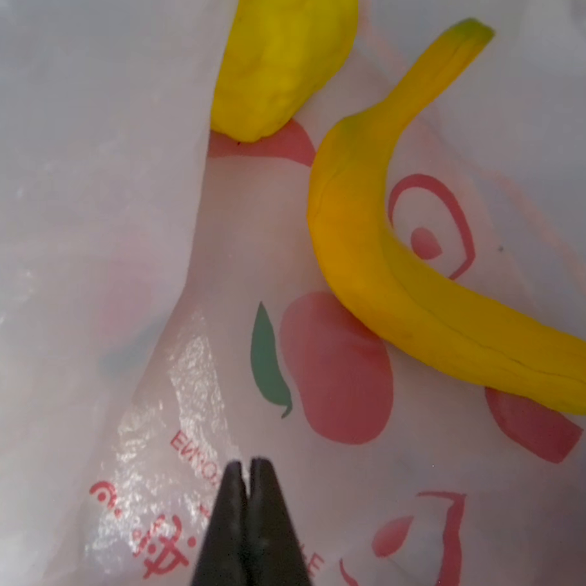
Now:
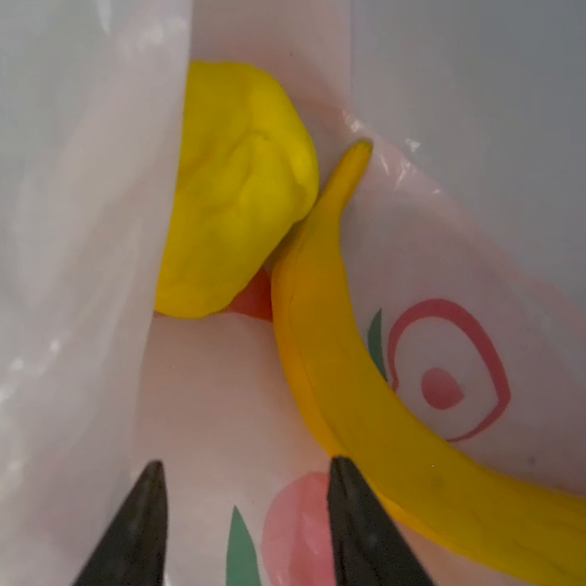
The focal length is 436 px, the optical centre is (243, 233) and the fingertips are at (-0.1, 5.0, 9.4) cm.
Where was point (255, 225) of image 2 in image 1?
[314, 32]
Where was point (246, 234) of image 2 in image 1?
[306, 36]
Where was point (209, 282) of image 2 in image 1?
[261, 98]
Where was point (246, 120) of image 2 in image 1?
out of view
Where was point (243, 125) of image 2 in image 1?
out of view
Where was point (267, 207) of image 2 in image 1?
[323, 20]
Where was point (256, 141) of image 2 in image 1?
out of view
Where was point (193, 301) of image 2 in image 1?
[244, 115]
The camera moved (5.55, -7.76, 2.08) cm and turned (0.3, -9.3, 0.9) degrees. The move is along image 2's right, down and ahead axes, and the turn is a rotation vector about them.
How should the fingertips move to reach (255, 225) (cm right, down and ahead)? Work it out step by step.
Same point in image 1: (314, 32)
Lens distortion: small
Corrected for the turn = (314, 32) rotated by (-0.3, 9.3, -0.9) degrees = (386, 25)
Shift in y = 25 - 225 = -200 px
Pixels from centre = 25 - 233 = -208 px
Depth = (focal length · move down - pixels from centre · move ahead) / shift = (436 · (-7.76) - (-208) · 2.08) / (-200) = (-3383.36 - (-432.64)) / (-200) = -2950.72 / (-200) = 14.8 cm
Right of the camera = (x - centre x) · depth / focal length = (255 - 243) · 14.8 / 436 = 0.4 cm
Down from the camera = (y - centre y) · depth / focal length = (225 - 233) · 14.8 / 436 = -0.3 cm
From the fingertips = (right, down, depth) - fingertips = (0.4, -0.3, 14.8) - (-0.1, 5.0, 9.4) = (0.5, -5.3, 5.4) cm
Between the fingers? no
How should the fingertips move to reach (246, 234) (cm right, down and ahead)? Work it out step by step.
Same point in image 1: (306, 36)
Lens distortion: small
Corrected for the turn = (306, 36) rotated by (-0.3, 9.3, -0.9) degrees = (377, 30)
Shift in y = 30 - 234 = -204 px
Pixels from centre = 30 - 233 = -203 px
Depth = (focal length · move down - pixels from centre · move ahead) / shift = (436 · (-7.76) - (-203) · 2.08) / (-204) = (-3383.36 - (-422.24)) / (-204) = -2961.12 / (-204) = 14.5 cm
Right of the camera = (x - centre x) · depth / focal length = (246 - 243) · 14.5 / 436 = 0.1 cm
Down from the camera = (y - centre y) · depth / focal length = (234 - 233) · 14.5 / 436 = 0.0 cm
From the fingertips = (right, down, depth) - fingertips = (0.1, 0.0, 14.5) - (-0.1, 5.0, 9.4) = (0.2, -5.0, 5.1) cm
Between the fingers? no
